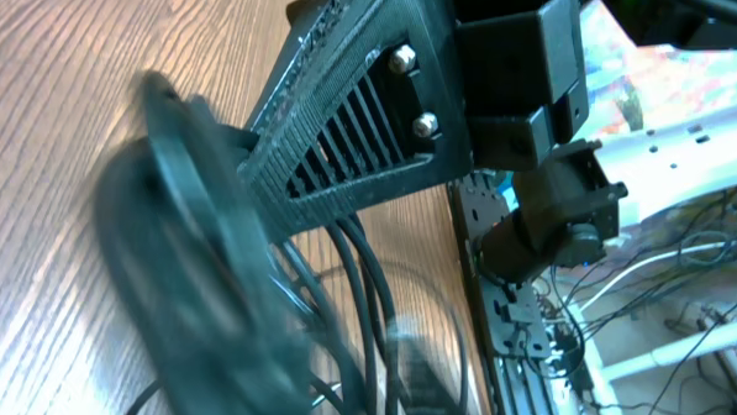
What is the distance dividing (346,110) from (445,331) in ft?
1.042

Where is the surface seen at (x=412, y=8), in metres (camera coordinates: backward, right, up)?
(-0.104, 0.012, 0.052)

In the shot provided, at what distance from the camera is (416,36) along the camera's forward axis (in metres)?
0.107

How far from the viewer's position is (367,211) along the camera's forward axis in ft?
1.395

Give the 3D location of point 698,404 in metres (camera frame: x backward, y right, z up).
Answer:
(-1.638, 1.354, -0.809)

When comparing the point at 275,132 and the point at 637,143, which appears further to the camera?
the point at 637,143

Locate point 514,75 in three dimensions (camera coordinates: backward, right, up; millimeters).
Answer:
(-114, 41, 37)

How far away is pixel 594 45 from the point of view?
0.846 m

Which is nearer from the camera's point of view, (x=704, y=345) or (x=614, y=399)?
(x=704, y=345)

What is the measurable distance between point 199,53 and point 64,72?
0.447ft

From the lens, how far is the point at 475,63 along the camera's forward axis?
0.381 feet

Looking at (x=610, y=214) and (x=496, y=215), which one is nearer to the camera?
(x=610, y=214)

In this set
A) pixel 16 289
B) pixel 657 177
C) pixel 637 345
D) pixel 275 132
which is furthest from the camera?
pixel 637 345

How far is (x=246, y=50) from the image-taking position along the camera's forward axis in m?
0.499

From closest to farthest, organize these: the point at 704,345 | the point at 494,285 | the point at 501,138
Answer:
the point at 501,138 → the point at 494,285 → the point at 704,345

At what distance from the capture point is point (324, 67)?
9.9 centimetres

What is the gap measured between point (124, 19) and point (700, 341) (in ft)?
5.215

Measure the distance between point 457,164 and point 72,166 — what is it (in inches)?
13.39

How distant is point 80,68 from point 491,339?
18.53 inches

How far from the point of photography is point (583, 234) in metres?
0.304

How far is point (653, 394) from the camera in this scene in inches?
60.68

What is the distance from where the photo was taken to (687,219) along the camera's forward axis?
1280 millimetres

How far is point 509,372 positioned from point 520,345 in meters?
0.030
